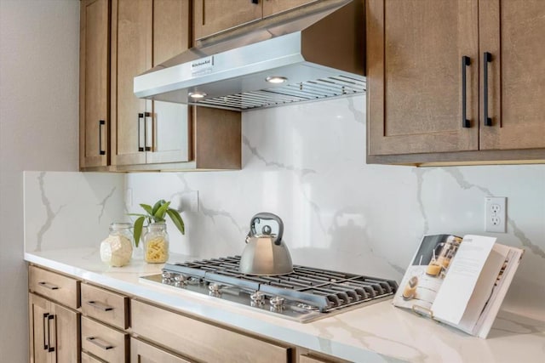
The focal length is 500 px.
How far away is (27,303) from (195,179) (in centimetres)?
118

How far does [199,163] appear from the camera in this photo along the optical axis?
86.0 inches

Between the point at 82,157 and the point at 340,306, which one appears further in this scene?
the point at 82,157

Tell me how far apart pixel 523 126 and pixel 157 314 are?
4.20 ft

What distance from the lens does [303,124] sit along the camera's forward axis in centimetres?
207

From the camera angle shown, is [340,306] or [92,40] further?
[92,40]

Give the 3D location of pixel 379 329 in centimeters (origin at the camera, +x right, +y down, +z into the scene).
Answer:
(27, 38, 127)

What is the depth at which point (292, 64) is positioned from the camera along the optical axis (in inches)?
56.1

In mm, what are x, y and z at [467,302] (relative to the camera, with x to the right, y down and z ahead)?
(466, 290, 1201)

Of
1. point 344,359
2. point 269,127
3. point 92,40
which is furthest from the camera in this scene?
point 92,40

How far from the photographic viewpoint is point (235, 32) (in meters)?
1.88

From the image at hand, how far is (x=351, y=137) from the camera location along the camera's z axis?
74.8 inches

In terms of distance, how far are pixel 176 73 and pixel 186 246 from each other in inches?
45.9

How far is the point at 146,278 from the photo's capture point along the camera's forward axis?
6.34 ft

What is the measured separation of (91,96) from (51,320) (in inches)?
48.2

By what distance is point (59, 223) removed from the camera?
115 inches

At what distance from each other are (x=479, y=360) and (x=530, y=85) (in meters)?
0.63

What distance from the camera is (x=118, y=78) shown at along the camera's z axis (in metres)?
2.58

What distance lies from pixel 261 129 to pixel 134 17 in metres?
0.88

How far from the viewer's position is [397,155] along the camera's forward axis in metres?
1.41

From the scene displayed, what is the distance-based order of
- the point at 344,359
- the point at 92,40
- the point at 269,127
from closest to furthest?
the point at 344,359 < the point at 269,127 < the point at 92,40

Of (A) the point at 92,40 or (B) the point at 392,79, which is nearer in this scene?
(B) the point at 392,79

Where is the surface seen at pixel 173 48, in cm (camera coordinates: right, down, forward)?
(-44, -59, 221)
